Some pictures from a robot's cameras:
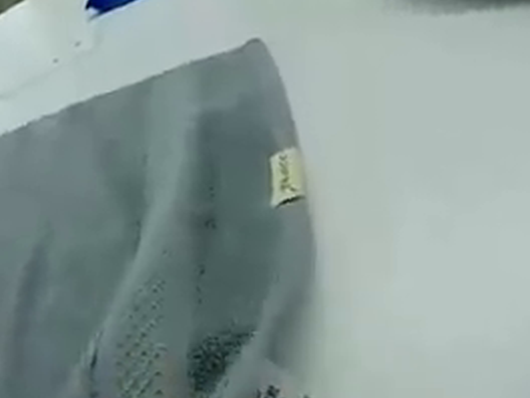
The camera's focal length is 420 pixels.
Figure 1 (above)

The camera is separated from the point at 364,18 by 31.7 cm.
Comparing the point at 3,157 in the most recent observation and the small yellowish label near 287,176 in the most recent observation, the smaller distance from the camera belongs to the small yellowish label near 287,176 in the most recent observation.
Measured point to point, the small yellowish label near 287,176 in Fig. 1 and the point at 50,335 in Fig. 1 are 15.1 cm apart.
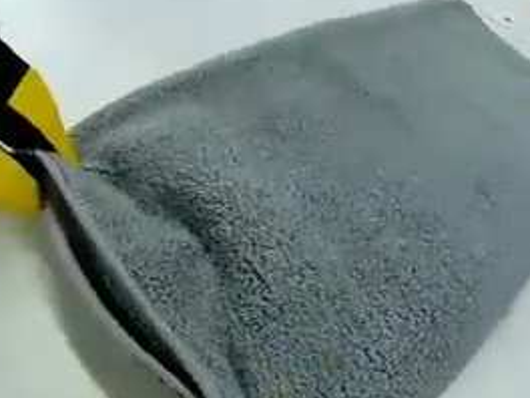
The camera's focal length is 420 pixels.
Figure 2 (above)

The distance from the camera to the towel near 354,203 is 16.6 cm.
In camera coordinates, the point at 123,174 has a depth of 16.0 cm.
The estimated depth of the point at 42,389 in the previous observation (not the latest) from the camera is 17.3 cm.
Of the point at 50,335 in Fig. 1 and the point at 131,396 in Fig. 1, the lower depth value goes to the point at 131,396 in Fig. 1.
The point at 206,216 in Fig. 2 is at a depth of 14.9 cm.
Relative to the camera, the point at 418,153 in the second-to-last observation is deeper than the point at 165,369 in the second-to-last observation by 4.7 cm.
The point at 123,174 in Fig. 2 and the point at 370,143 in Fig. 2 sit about 10.9 cm from each other.
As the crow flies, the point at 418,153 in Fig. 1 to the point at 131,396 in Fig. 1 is 18.2 cm.
